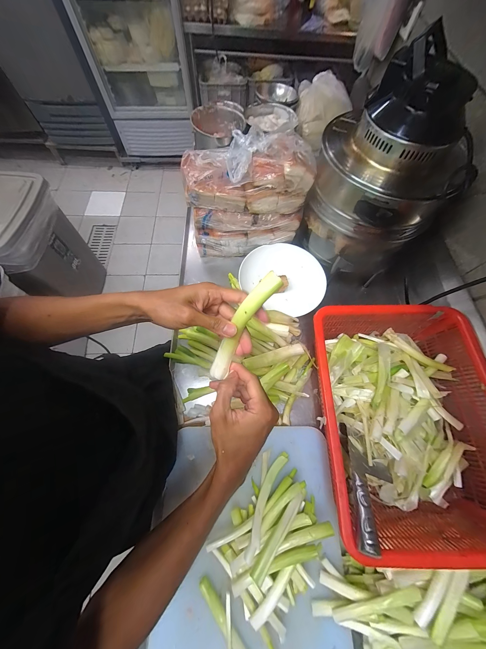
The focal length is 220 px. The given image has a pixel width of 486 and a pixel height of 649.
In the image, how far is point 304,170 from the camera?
1.657ft

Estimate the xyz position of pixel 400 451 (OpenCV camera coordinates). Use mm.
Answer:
(303, 244, 419)

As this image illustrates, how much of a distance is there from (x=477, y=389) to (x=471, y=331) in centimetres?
13.2

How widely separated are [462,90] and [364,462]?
0.67 meters

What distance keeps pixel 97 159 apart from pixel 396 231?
105.65 inches

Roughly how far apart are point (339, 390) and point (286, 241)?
0.45 meters

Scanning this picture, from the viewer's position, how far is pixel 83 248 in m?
1.26

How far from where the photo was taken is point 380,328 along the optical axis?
1.813ft

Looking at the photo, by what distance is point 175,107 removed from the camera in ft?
5.81

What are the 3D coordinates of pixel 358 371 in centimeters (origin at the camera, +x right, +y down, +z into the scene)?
(26.5, 10.7, 49.8)

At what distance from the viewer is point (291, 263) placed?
679 millimetres

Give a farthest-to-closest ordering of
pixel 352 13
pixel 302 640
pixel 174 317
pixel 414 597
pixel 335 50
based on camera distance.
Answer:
1. pixel 335 50
2. pixel 352 13
3. pixel 302 640
4. pixel 414 597
5. pixel 174 317

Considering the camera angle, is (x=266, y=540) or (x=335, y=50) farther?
(x=335, y=50)

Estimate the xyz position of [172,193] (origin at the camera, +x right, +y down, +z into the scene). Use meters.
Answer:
(-0.640, -1.193, 1.980)

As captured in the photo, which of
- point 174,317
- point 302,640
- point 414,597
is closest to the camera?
point 174,317

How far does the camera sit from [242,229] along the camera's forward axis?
23.77 inches

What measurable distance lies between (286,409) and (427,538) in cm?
31.0

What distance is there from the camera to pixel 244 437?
24.9cm

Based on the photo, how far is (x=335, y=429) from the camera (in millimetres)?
396

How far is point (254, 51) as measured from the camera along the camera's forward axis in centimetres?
168.3

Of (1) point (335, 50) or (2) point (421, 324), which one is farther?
(1) point (335, 50)

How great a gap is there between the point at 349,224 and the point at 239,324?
1.403 feet

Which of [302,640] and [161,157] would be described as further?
[161,157]
